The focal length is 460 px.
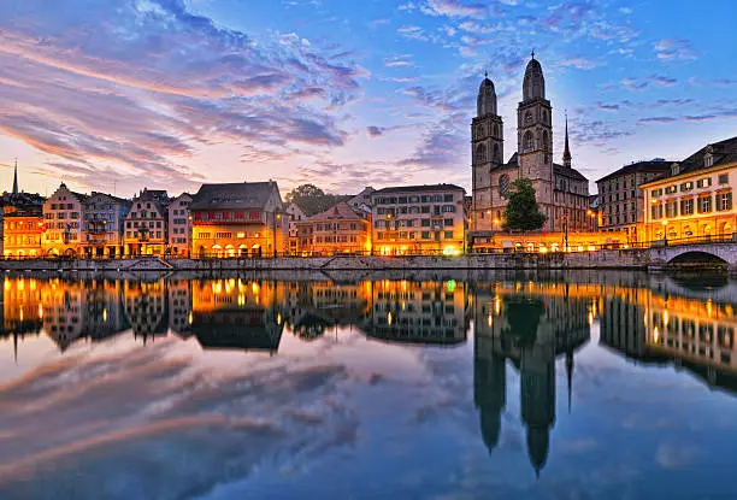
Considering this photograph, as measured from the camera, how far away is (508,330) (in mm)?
16406

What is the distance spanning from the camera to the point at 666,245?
55812 mm

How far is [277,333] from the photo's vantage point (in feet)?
56.6

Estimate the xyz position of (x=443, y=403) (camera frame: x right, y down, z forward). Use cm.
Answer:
(141, 287, 870)

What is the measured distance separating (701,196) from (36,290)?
7360cm

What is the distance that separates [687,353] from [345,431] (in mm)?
10513

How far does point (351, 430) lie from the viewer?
24.1ft

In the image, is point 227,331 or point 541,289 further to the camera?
point 541,289

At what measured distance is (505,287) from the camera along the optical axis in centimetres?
3741

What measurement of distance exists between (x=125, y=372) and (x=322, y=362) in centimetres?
480

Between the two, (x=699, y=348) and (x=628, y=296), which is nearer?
(x=699, y=348)

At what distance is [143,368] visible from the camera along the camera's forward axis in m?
11.9

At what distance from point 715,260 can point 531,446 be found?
58.9m

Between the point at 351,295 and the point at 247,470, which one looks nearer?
the point at 247,470

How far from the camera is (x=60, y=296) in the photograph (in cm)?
3316

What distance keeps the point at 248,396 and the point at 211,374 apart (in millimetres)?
2334

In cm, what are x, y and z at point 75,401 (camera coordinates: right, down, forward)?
(-569, 295, 901)

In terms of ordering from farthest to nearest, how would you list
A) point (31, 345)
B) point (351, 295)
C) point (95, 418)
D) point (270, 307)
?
1. point (351, 295)
2. point (270, 307)
3. point (31, 345)
4. point (95, 418)

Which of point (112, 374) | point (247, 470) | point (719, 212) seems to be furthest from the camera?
point (719, 212)

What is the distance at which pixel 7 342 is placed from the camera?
15.4 metres

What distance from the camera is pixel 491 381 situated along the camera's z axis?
402 inches

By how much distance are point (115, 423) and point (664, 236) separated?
73420 mm

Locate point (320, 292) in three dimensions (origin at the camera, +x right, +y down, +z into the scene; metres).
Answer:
(-3.69, 3.27, 36.03)
